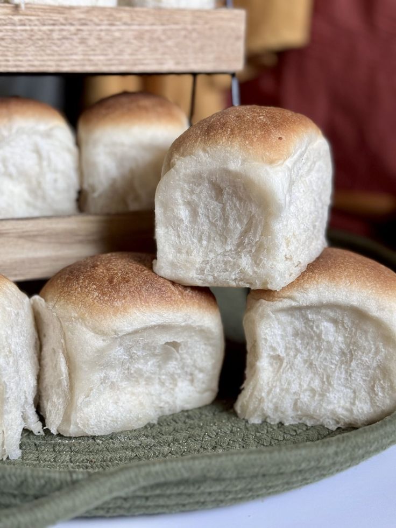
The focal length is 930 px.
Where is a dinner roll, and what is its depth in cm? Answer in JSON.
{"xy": [123, 346], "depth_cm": 36.0}
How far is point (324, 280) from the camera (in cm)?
36.2
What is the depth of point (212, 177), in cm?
36.0
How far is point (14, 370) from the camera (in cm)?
34.6
